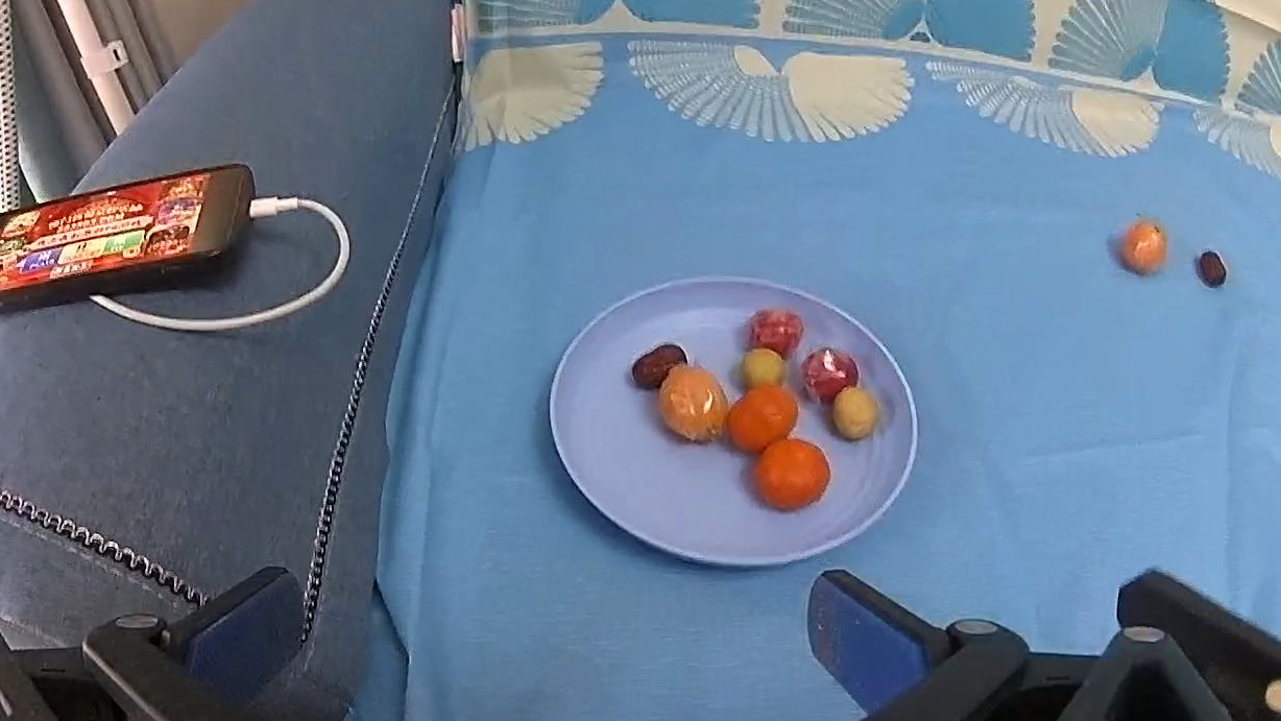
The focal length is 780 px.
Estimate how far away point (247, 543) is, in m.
0.290
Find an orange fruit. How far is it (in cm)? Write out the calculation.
Location: (789, 475)
Edges: (778, 441), (805, 507)
Size in pixels = √((805 − 778)² + (507 − 441)²) = 71 px
Physical size ≈ 3.6 cm
Distance from the camera = focal length × physical size / size in pixels = 780 × 3.6 / 71 = 39.5 cm
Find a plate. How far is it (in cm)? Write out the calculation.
Location: (684, 499)
Edges: (551, 422), (916, 422)
Size in pixels = 916 − 551 = 365 px
Physical size ≈ 19.9 cm
Distance from the camera = focal length × physical size / size in pixels = 780 × 19.9 / 365 = 42.5 cm
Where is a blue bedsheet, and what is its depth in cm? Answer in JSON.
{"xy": [1107, 423], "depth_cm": 39.5}
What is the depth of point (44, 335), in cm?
28.2
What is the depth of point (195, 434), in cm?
28.5
